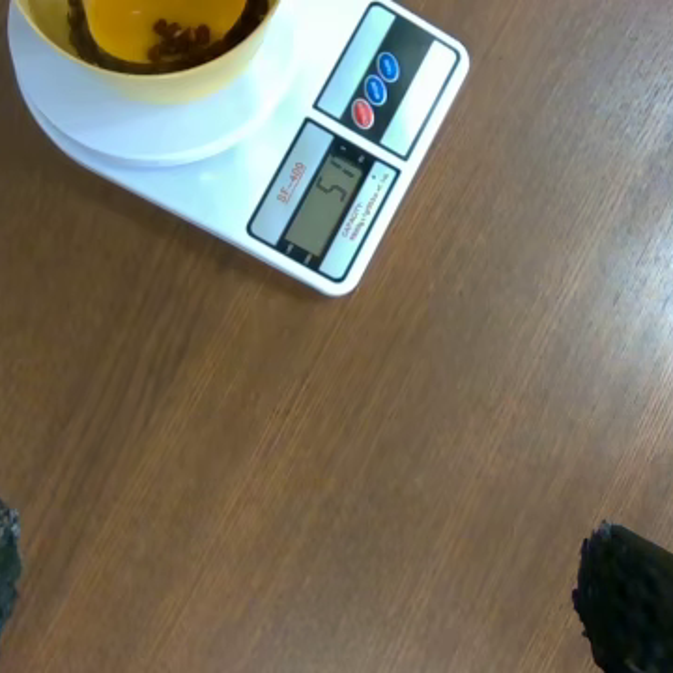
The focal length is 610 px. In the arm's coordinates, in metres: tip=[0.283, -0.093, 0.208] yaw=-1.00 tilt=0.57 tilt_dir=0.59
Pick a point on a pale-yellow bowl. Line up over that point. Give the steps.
Pale-yellow bowl: at (172, 86)
Spot straight below the gripper: (311, 451)
Offset right in the picture ≈ -0.059 m
Offset up in the picture ≈ 0.156 m
Picture right, in the arm's axes = (cos(yaw), sin(yaw)) = (cos(-1.00), sin(-1.00)) = (0.540, -0.841)
Picture up, in the arm's axes = (-sin(yaw), cos(yaw)) = (0.841, 0.540)
Move = offset right × picture right + offset up × picture up = -0.059 × (0.540, -0.841) + 0.156 × (0.841, 0.540) = (0.099, 0.134) m
Goal = tip + move = (0.283, -0.093) + (0.099, 0.134) = (0.382, 0.041) m
Length of the move = √(0.099² + 0.134²) = 0.167 m
Lined up to begin with (within 0.02 m)? 0.167 ≥ 0.02, so no
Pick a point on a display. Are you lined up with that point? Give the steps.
Display: at (328, 199)
Spot straight below the gripper: (311, 451)
Offset right in the picture ≈ 0.007 m
Offset up in the picture ≈ 0.127 m
Picture right, in the arm's axes = (cos(yaw), sin(yaw)) = (cos(-1.00), sin(-1.00)) = (0.540, -0.841)
Picture up, in the arm's axes = (-sin(yaw), cos(yaw)) = (0.841, 0.540)
Move = offset right × picture right + offset up × picture up = 0.007 × (0.540, -0.841) + 0.127 × (0.841, 0.540) = (0.111, 0.063) m
Goal = tip + move = (0.283, -0.093) + (0.111, 0.063) = (0.394, -0.030) m
Length of the move = √(0.111² + 0.063²) = 0.128 m
Lined up (within 0.02 m)? 0.128 ≥ 0.02, so no
